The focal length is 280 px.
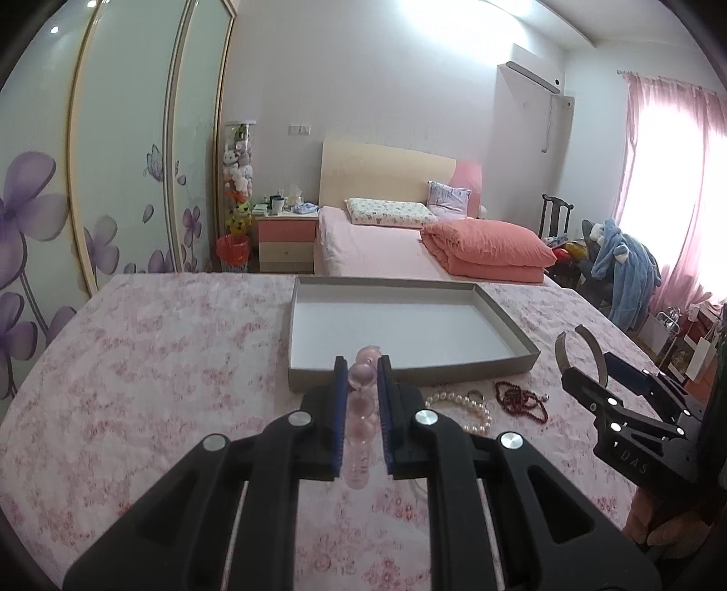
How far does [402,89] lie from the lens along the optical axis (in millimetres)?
1871

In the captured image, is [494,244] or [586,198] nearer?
[494,244]

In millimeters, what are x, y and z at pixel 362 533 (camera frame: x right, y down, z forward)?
(0, 180, 156)

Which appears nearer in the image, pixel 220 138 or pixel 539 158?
pixel 220 138

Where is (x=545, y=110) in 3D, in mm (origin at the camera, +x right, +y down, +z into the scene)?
(2035, -2065, 2074)

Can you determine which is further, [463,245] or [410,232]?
[410,232]

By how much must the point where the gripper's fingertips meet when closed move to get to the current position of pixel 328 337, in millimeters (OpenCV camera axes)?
(-45, 18, 233)

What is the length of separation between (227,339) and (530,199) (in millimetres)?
3273

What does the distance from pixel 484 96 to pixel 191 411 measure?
9.797 ft

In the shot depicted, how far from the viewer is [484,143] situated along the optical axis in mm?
2215

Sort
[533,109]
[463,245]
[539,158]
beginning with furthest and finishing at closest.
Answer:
[539,158], [533,109], [463,245]

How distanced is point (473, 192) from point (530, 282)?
1.30 meters

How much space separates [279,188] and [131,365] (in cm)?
214.9

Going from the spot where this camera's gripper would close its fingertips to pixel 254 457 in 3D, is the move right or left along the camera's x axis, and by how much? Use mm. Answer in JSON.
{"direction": "left", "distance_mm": 25}

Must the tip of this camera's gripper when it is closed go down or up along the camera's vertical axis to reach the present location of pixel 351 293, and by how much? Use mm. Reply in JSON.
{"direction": "up", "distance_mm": 40}

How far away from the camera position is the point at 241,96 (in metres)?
1.66

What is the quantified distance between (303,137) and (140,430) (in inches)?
89.74

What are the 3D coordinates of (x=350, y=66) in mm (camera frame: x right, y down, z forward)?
(-96, -1873, 1702)

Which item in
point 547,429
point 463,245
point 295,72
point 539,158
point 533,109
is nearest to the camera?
point 547,429

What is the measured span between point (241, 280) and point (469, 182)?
244.1cm

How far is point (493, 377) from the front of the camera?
1.059 feet

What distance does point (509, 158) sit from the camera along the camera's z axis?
2.33m

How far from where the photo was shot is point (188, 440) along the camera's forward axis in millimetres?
198

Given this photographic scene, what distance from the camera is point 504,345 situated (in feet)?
1.27

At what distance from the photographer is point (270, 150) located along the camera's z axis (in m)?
1.95

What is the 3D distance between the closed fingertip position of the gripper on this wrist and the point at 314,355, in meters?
0.21

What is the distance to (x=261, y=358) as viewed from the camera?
0.31m
